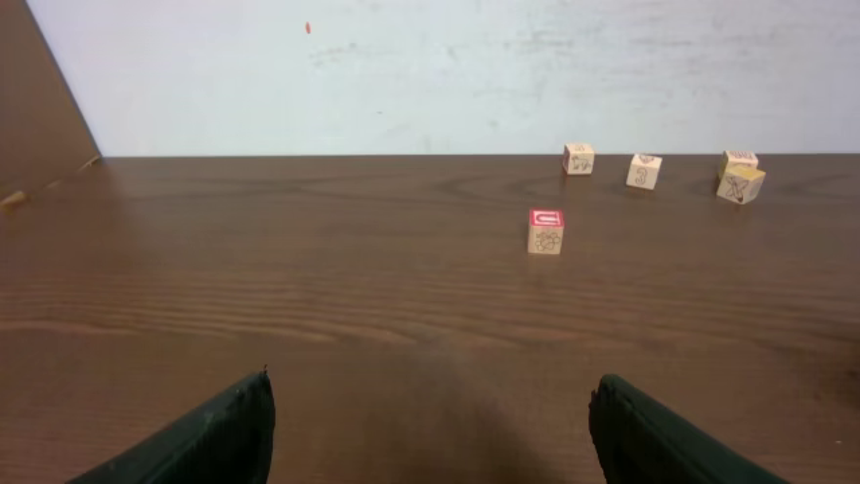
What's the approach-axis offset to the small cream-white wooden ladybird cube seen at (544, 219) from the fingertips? I'd say 29.4 centimeters.
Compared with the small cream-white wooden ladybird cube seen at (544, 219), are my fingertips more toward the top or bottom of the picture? The fingertips are nearer the bottom of the picture than the small cream-white wooden ladybird cube seen at (544, 219).
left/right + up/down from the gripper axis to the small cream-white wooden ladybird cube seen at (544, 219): The gripper should go 10.1 centimeters to the right and 8.3 centimeters down.
